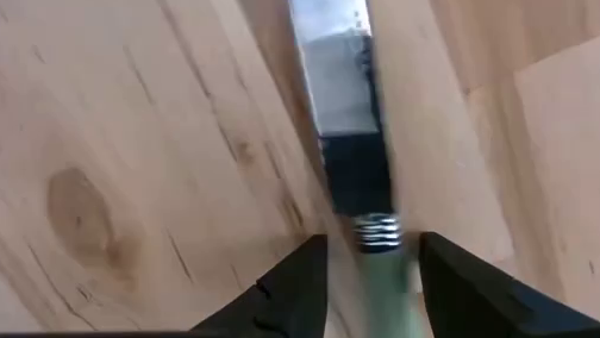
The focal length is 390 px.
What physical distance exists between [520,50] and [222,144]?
8.2cm

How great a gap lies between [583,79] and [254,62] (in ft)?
0.285

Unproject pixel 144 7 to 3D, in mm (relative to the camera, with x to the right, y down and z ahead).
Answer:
(-38, -40, 101)

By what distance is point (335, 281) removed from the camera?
113mm

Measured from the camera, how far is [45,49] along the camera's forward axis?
0.344 feet

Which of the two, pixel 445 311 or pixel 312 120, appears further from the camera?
pixel 312 120

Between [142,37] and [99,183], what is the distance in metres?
0.041

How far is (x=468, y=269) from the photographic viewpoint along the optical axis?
0.077m

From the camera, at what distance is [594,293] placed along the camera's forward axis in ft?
0.354

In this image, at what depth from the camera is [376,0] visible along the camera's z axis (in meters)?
0.096

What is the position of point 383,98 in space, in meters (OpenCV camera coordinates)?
(0.022, -0.019, 0.101)

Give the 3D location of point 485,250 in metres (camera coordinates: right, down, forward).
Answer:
(0.054, 0.024, 0.108)

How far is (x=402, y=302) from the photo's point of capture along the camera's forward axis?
113 mm

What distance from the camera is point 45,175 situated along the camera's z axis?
0.368ft

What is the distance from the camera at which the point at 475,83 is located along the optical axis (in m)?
0.098

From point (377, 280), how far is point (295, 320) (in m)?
0.056

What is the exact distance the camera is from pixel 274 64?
0.332 ft

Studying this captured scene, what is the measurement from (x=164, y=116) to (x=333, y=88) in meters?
0.045

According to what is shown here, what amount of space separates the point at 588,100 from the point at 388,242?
6.6 centimetres

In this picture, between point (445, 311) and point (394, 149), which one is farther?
point (394, 149)

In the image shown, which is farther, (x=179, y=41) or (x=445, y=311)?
(x=179, y=41)
